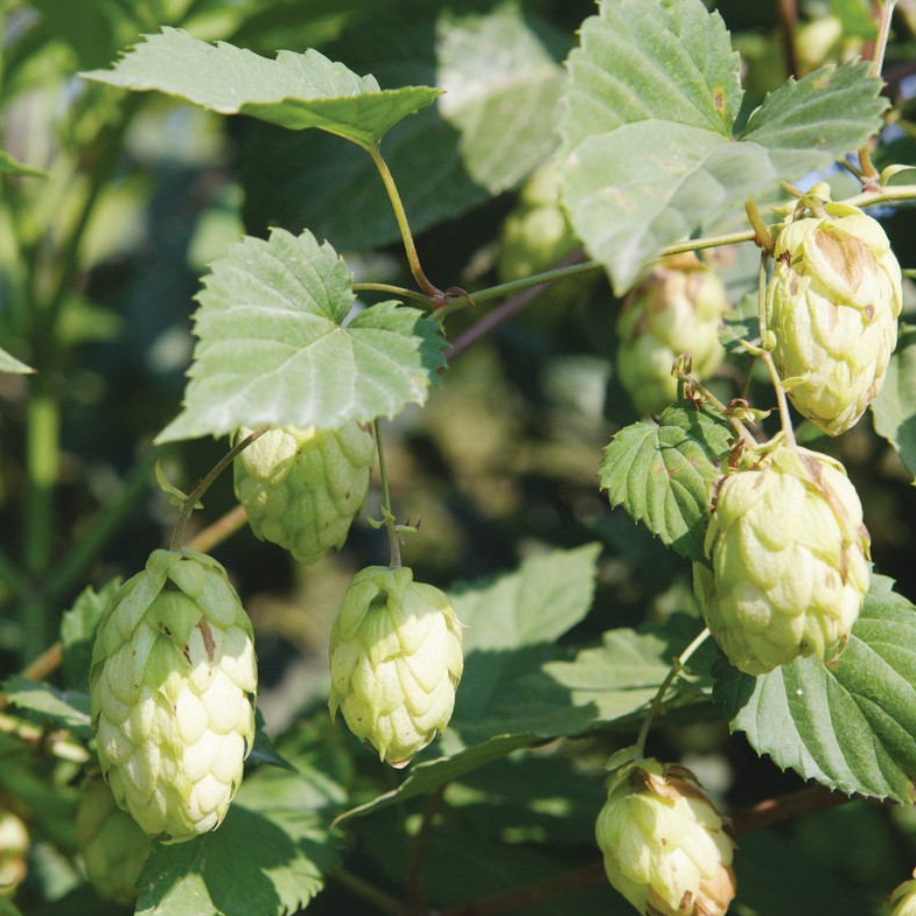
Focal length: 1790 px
[INFO] physical length of the large hop cone at pixel 175,694: 39mm
[INFO] the large hop cone at pixel 175,694 breadth: 21mm
[INFO] the large hop cone at pixel 175,694 camera depth: 237mm
